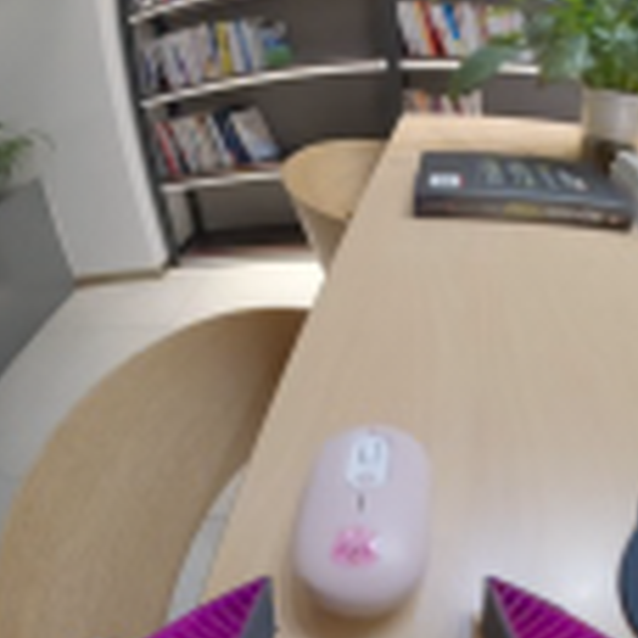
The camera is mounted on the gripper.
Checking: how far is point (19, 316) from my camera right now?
204 cm.
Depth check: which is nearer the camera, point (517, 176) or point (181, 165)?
Point (517, 176).
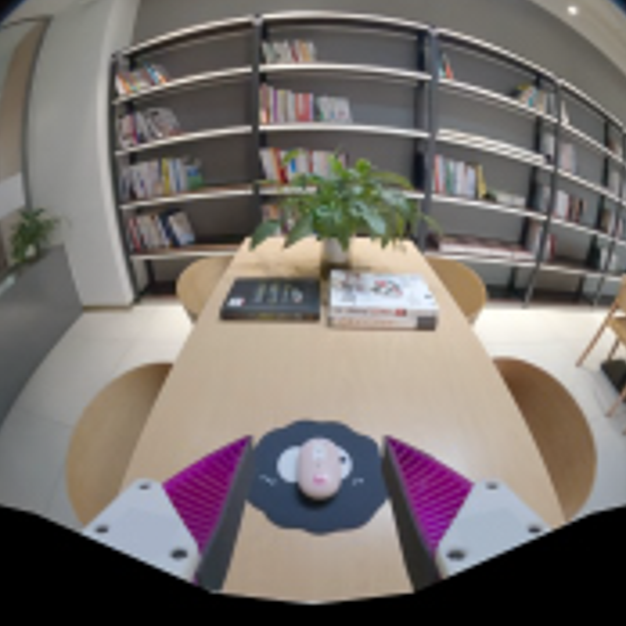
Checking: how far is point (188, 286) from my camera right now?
106 cm.
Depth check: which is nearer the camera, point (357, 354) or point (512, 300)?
Point (357, 354).
